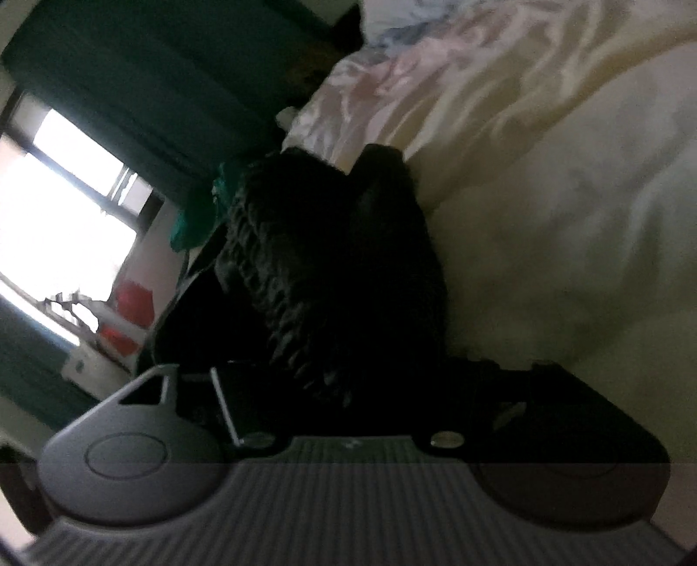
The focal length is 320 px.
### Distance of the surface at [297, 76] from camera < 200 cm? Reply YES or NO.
YES.

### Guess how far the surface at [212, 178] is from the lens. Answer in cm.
146.8 cm.

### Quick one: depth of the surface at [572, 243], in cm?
10.8 cm.

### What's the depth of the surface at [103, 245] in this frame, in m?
1.537 m.

